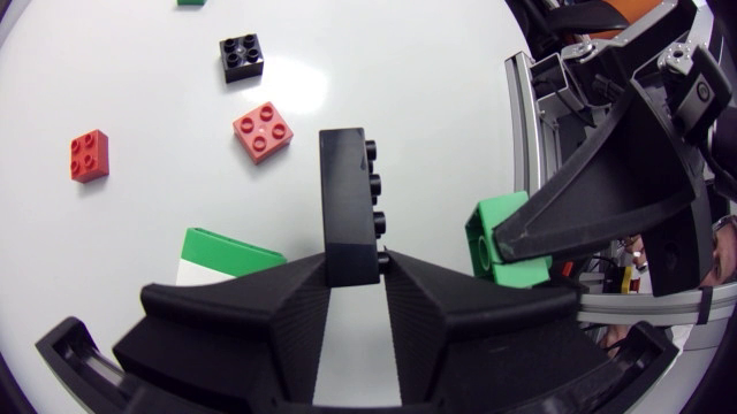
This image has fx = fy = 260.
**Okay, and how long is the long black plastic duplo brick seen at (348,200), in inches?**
2.8 inches

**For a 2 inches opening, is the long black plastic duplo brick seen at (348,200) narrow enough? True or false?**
true

